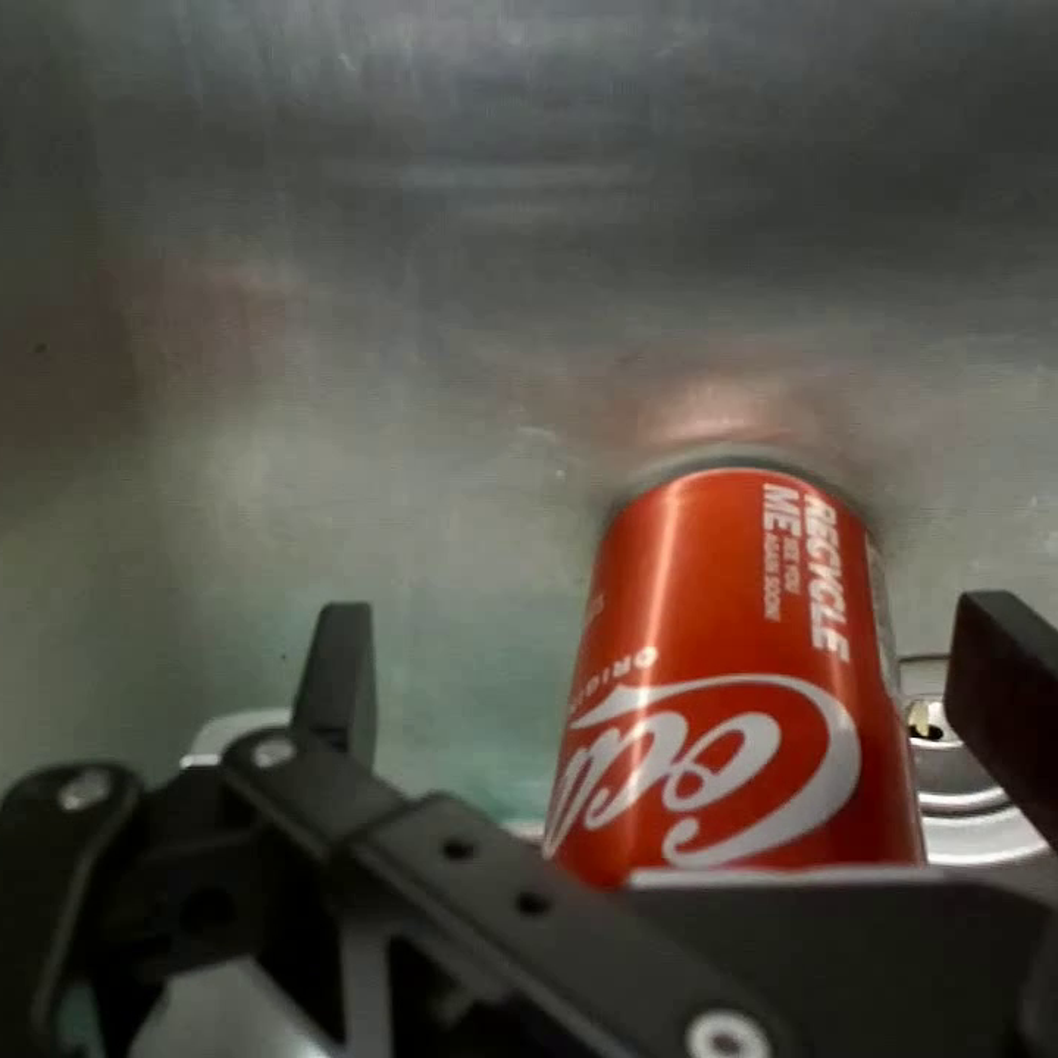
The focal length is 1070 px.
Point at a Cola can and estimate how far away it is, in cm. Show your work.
Position in the image: (733, 678)
Edge pixels: (574, 682), (890, 655)
Span in the image = sqrt((890 - 574)^2 + (682 - 655)^2) = 317 px
Real span ≈ 5.2 cm
Depth = focal length * real span / span in the image = 1070 * 5.2 / 317 = 17.6 cm
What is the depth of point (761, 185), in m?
0.176
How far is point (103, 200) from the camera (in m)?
0.166
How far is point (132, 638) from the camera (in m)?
0.200
